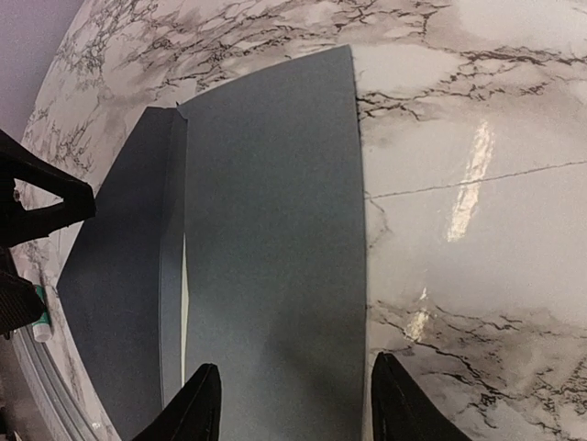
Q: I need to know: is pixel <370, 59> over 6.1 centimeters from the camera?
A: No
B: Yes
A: B: Yes
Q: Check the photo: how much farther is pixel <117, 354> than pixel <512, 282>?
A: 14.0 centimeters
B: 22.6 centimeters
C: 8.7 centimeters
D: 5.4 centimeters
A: C: 8.7 centimeters
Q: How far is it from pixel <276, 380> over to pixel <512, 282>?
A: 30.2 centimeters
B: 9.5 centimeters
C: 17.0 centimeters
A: B: 9.5 centimeters
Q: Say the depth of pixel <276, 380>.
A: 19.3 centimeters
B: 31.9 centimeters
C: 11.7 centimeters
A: C: 11.7 centimeters
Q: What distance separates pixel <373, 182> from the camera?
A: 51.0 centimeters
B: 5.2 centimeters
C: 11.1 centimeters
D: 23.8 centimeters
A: C: 11.1 centimeters
